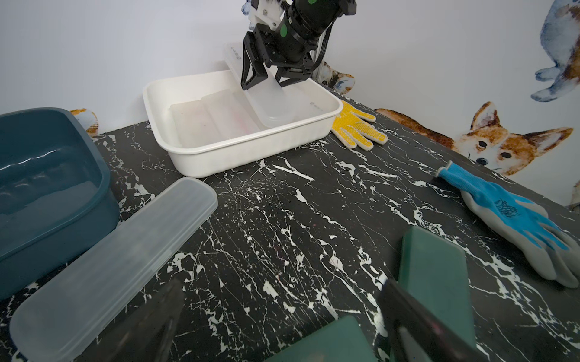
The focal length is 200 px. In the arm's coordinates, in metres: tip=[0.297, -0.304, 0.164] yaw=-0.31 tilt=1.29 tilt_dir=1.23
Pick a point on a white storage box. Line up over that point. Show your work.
White storage box: pixel (198, 161)
Where the gripper would land: (266, 352)
Error right in the image ≈ -0.114 m
Error up in the image ≈ 0.196 m
Image right, in the arm's axes = (cos(yaw), sin(yaw)) = (cos(-0.31), sin(-0.31)) = (0.952, -0.305)
Image up, in the arm's axes = (-sin(yaw), cos(yaw)) = (0.305, 0.952)
Move = error right * image right + error up * image up = -0.114 * (0.952, -0.305) + 0.196 * (0.305, 0.952) = (-0.049, 0.221) m
New position = tip + move = (0.297, -0.304) + (-0.049, 0.221) = (0.248, -0.083) m
Length of the move = sqrt((-0.049)^2 + 0.221^2) = 0.226 m
Lined up before the move (within 0.02 m)? 0.226 >= 0.02, so no
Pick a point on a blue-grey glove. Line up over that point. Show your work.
Blue-grey glove: pixel (516, 217)
Where the gripper would land: (266, 352)
Error right in the image ≈ 0.389 m
Error up in the image ≈ 0.158 m
Image right, in the arm's axes = (cos(yaw), sin(yaw)) = (cos(-0.31), sin(-0.31)) = (0.952, -0.305)
Image up, in the arm's axes = (-sin(yaw), cos(yaw)) = (0.305, 0.952)
Move = error right * image right + error up * image up = 0.389 * (0.952, -0.305) + 0.158 * (0.305, 0.952) = (0.419, 0.032) m
New position = tip + move = (0.297, -0.304) + (0.419, 0.032) = (0.716, -0.272) m
Length of the move = sqrt(0.419^2 + 0.032^2) = 0.420 m
Lined up before the move (within 0.02 m)? 0.420 >= 0.02, so no
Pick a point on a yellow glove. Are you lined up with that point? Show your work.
Yellow glove: pixel (351, 128)
Where the gripper would land: (266, 352)
Error right in the image ≈ 0.176 m
Error up in the image ≈ 0.387 m
Image right, in the arm's axes = (cos(yaw), sin(yaw)) = (cos(-0.31), sin(-0.31)) = (0.952, -0.305)
Image up, in the arm's axes = (-sin(yaw), cos(yaw)) = (0.305, 0.952)
Move = error right * image right + error up * image up = 0.176 * (0.952, -0.305) + 0.387 * (0.305, 0.952) = (0.286, 0.315) m
New position = tip + move = (0.297, -0.304) + (0.286, 0.315) = (0.583, 0.011) m
Length of the move = sqrt(0.286^2 + 0.315^2) = 0.425 m
Lined up (within 0.02 m)? 0.425 >= 0.02, so no
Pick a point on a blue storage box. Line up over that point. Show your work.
Blue storage box: pixel (59, 206)
Where the gripper would land: (266, 352)
Error right in the image ≈ -0.289 m
Error up in the image ≈ 0.139 m
Image right, in the arm's axes = (cos(yaw), sin(yaw)) = (cos(-0.31), sin(-0.31)) = (0.952, -0.305)
Image up, in the arm's axes = (-sin(yaw), cos(yaw)) = (0.305, 0.952)
Move = error right * image right + error up * image up = -0.289 * (0.952, -0.305) + 0.139 * (0.305, 0.952) = (-0.233, 0.220) m
New position = tip + move = (0.297, -0.304) + (-0.233, 0.220) = (0.064, -0.084) m
Length of the move = sqrt((-0.233)^2 + 0.220^2) = 0.320 m
Lined up before the move (within 0.02 m)? 0.320 >= 0.02, so no
